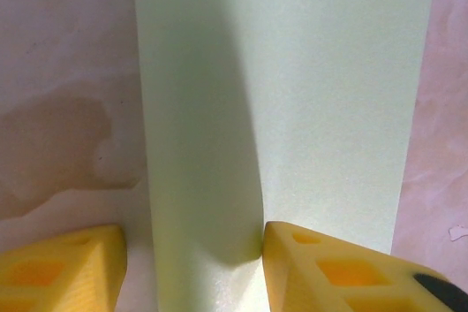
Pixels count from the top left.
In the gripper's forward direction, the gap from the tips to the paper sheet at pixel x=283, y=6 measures 2 centimeters.
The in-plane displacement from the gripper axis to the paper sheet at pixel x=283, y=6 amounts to 2 centimeters to the right and 6 centimeters up.
